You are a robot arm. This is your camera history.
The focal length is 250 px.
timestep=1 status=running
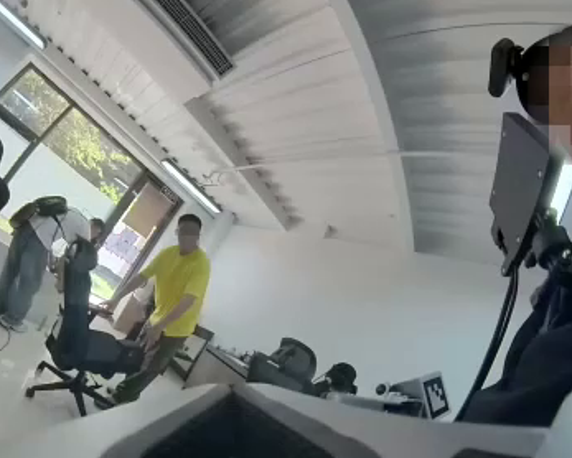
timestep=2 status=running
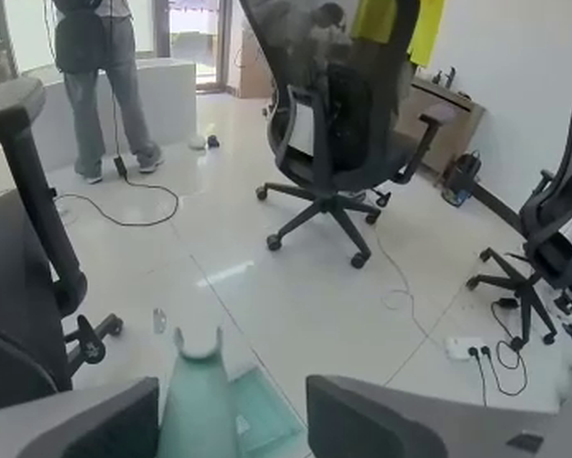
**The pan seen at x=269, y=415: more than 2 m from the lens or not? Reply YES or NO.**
NO.

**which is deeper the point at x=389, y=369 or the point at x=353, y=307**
point at x=353, y=307

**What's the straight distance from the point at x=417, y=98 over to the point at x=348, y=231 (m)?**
2.21

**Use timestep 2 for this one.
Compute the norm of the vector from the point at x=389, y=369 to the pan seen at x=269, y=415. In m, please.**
0.63

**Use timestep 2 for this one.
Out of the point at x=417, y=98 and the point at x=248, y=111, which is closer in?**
point at x=417, y=98

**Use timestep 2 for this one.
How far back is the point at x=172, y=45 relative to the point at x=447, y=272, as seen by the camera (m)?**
1.75

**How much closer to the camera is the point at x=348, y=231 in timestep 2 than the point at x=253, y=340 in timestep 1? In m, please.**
2.80

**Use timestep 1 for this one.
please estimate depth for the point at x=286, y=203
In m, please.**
5.14

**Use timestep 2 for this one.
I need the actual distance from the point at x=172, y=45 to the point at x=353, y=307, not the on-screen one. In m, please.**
4.76

